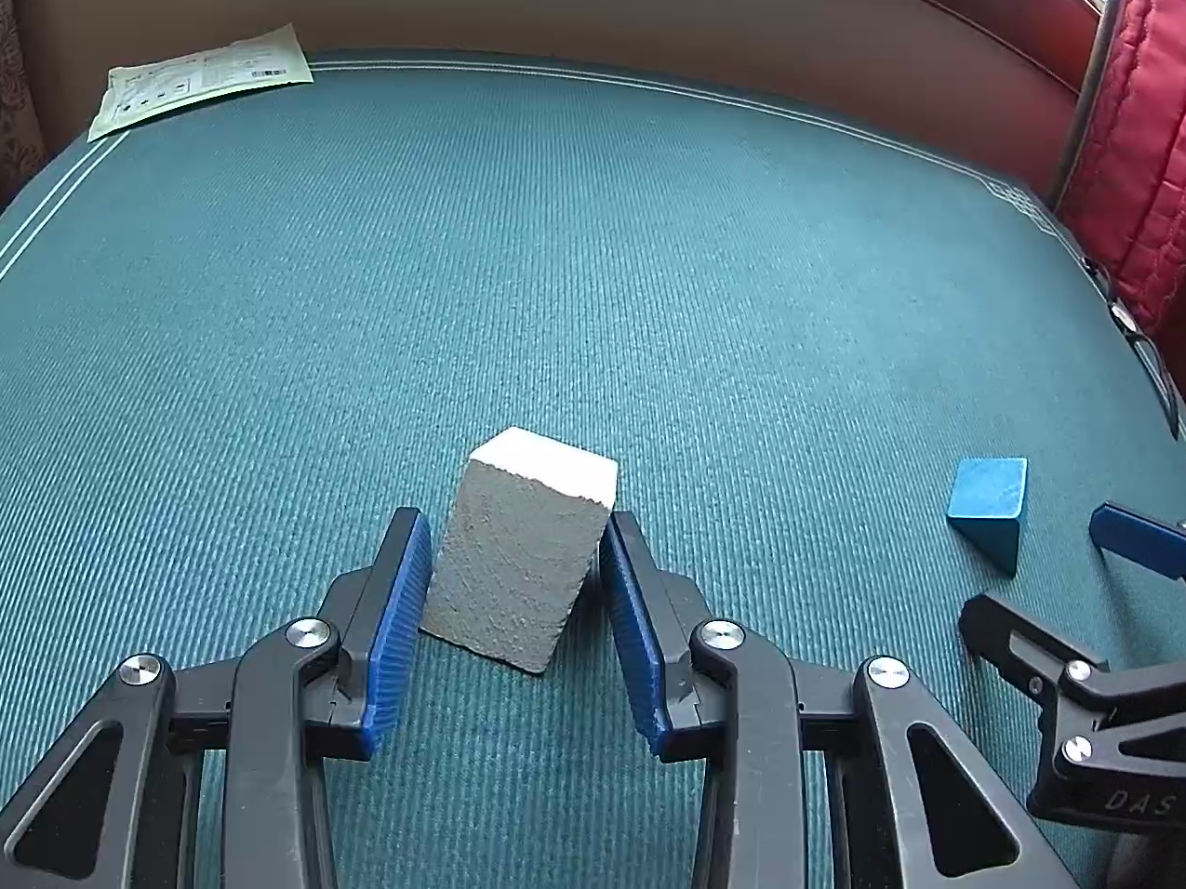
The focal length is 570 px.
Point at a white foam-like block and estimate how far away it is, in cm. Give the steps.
Pixel: (520, 546)
Edge pixels: (447, 522), (588, 572)
Apparent size = sqrt((588 - 447)**2 + (572 - 522)**2) = 150 px
Physical size ~ 3.0 cm
Depth = focal length * physical size / apparent size = 570 * 3.0 / 150 = 11.4 cm
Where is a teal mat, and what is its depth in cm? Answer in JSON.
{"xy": [418, 258], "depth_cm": 19.5}
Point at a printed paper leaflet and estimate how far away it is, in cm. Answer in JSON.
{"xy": [204, 76], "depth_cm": 28.9}
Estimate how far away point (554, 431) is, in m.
0.152
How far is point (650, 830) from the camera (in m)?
0.088
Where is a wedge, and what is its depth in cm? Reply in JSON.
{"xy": [990, 504], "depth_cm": 12.9}
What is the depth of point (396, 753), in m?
0.096
